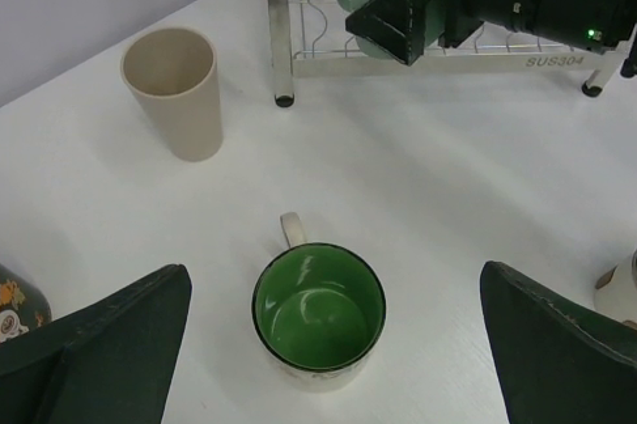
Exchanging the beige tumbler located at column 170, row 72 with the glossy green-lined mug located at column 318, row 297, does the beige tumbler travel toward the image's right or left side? Right
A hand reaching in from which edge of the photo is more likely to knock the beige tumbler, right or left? Left
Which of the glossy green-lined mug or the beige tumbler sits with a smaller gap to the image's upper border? The beige tumbler
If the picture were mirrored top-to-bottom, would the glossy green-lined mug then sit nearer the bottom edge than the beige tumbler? No
